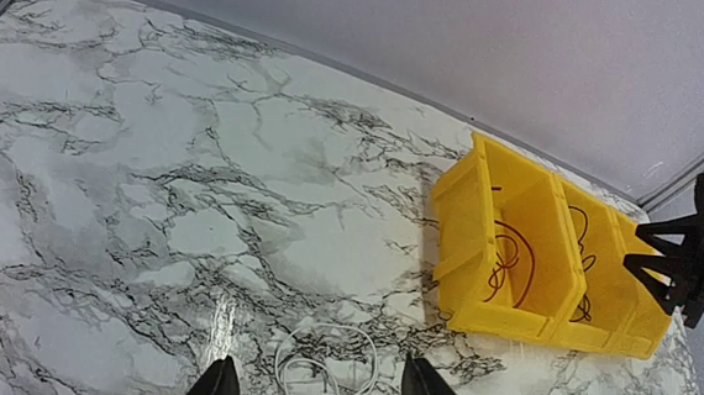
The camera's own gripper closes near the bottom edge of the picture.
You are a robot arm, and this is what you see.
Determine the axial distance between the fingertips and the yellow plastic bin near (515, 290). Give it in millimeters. 227 mm
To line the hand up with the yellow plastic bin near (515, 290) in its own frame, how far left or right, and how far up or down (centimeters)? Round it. right by 20 cm; down by 19 cm
